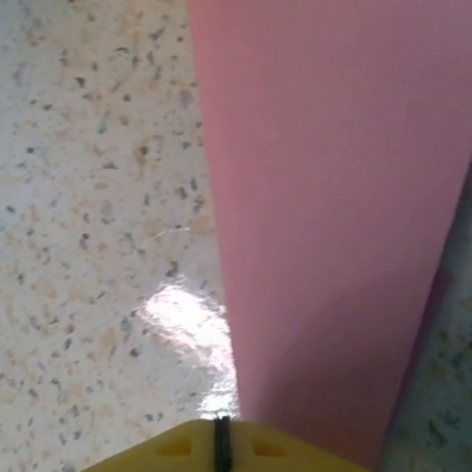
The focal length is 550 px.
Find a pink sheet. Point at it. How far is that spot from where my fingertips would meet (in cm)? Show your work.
Where the fingertips would meet: pixel (225, 451), depth ~ 9.3 cm
Pink sheet: pixel (349, 30), depth ~ 9.1 cm
Forward = object depth - fingertip depth = 9.1 - 9.3 = -0.2 cm
Right of the fingertips ~ 2.1 cm
Down from the fingertips ~ -7.1 cm
Distance = sqrt(forward**2 + right**2 + down**2) = sqrt((-0.2)**2 + 2.1**2 + (-7.1)**2) = 7.4 cm
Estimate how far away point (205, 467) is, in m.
0.07
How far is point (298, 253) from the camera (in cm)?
9.9
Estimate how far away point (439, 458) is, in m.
0.09
